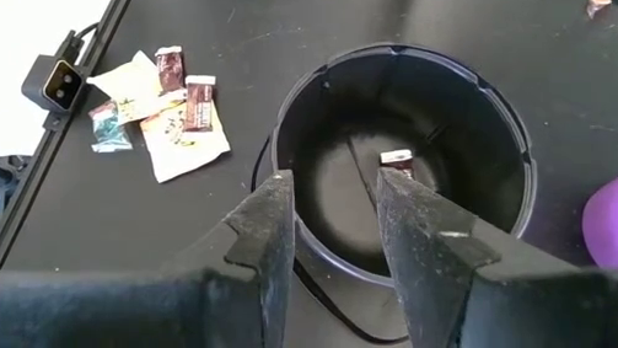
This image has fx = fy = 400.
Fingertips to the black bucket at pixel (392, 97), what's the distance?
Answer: Approximately 27.6 cm.
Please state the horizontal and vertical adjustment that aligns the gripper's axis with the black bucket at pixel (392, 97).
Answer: Right: 7.9 cm, then down: 5.1 cm.
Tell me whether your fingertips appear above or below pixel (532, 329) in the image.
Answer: Above.
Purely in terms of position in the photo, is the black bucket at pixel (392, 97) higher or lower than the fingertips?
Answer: Higher.
